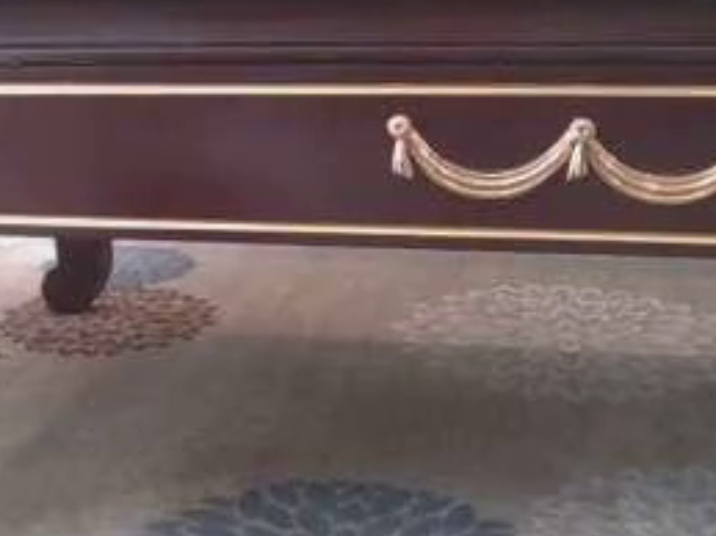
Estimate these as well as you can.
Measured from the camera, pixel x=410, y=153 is 695 mm away.
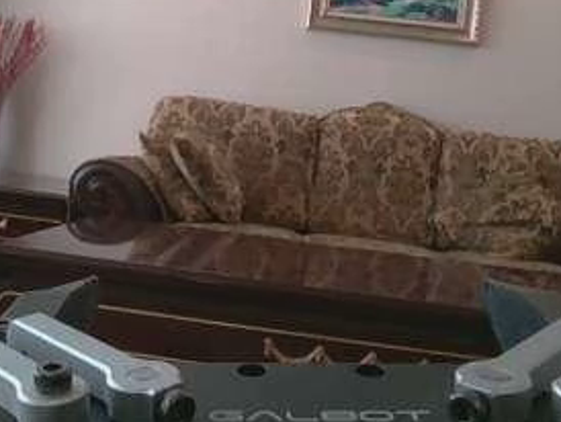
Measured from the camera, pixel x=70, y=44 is 3808 mm away.
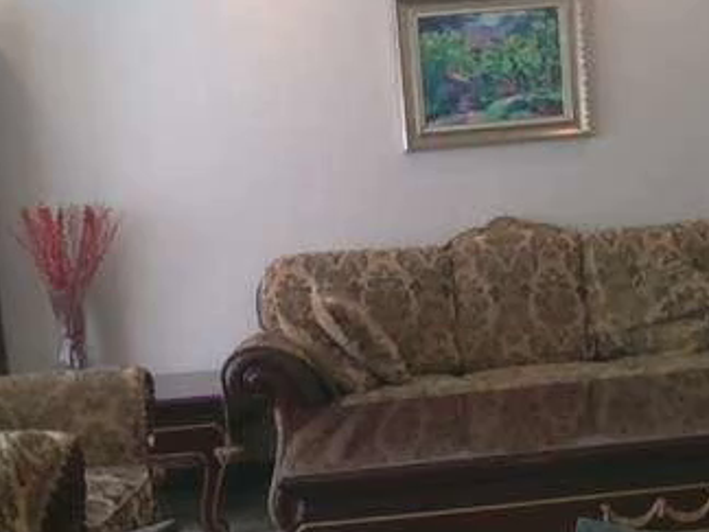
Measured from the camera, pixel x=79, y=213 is 3613 mm away.
